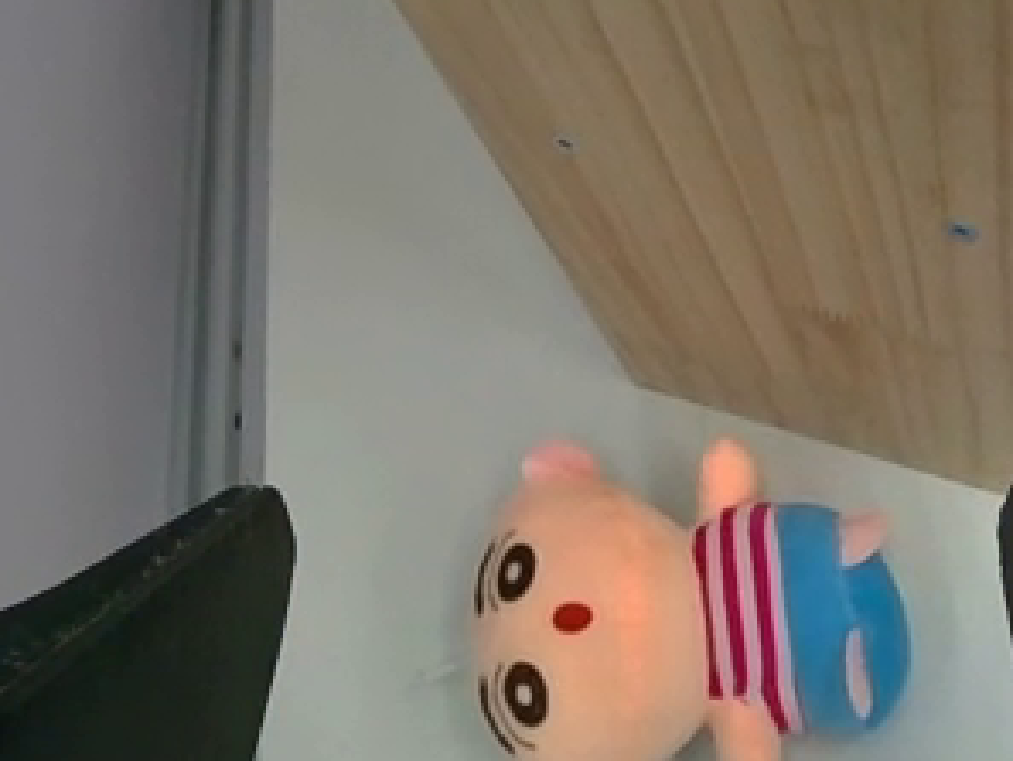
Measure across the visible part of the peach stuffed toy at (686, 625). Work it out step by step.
Real size ≈ 15.9 cm
Endpoints: (475, 629), (905, 621)
Apparent size = √((905 − 475)² + (629 − 621)²) = 430 px
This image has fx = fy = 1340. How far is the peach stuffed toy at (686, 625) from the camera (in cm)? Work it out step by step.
Distance from the camera = focal length × real size ÷ apparent size = 1340 × 15.9 ÷ 430 = 49.5 cm
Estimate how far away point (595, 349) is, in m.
0.633
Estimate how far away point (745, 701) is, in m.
0.485
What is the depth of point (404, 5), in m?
0.389
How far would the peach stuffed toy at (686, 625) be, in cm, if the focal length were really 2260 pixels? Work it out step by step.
Distance from the camera = focal length × real size ÷ apparent size = 2260 × 15.9 ÷ 430 = 83.6 cm
